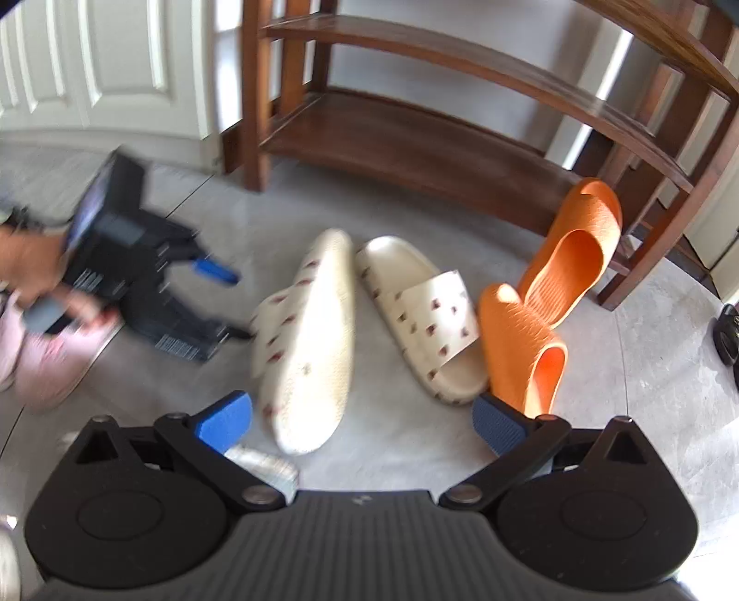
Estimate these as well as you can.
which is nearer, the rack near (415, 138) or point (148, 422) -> point (148, 422)
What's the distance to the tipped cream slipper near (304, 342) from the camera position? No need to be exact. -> around 28 cm
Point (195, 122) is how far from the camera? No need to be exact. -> around 46 cm
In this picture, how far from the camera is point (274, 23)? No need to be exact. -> around 33 cm
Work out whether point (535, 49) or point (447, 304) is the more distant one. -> point (535, 49)
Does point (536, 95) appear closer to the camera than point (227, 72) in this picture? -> yes
